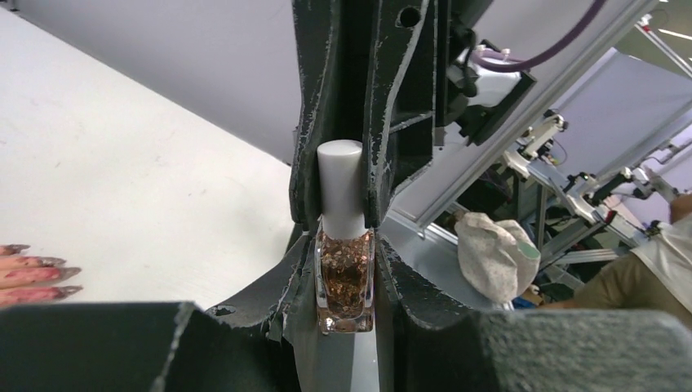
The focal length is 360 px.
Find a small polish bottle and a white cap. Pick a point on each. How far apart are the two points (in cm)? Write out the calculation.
Small polish bottle: pixel (344, 247), depth ≈ 12.6 cm
White cap: pixel (339, 153), depth ≈ 11.5 cm
Difference across the image ≈ 3.2 cm
Depth difference = 12.6 − 11.5 = 1.1 cm
Straight-line distance = √(difference across the image² + depth difference²) = √(3.2² + 1.1²) = 3.4 cm
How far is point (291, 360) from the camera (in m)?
0.07
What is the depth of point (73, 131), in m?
0.54
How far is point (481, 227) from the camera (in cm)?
81.7
